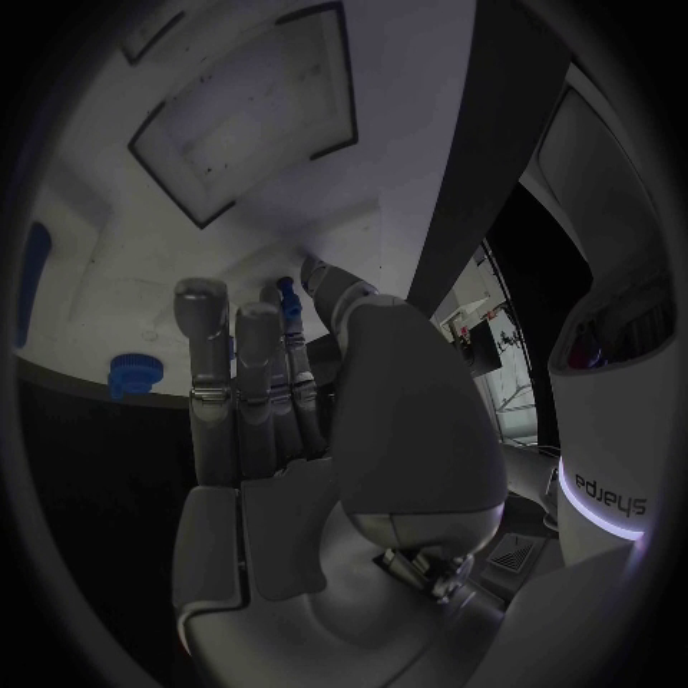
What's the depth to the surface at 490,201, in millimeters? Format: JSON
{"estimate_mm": 129}
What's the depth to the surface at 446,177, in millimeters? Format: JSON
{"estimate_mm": 98}
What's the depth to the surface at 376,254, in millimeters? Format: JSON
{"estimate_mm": 140}
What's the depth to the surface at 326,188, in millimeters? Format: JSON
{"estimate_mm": 86}
